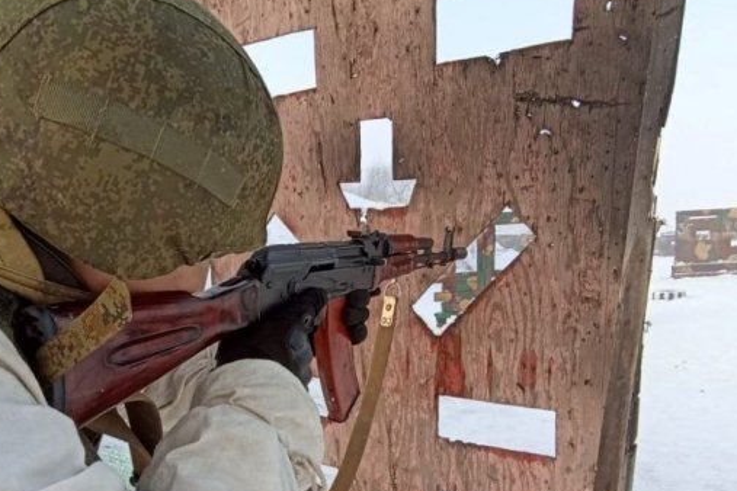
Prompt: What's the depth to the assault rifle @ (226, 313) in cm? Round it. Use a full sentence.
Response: The depth of the assault rifle @ (226, 313) is 94 cm.

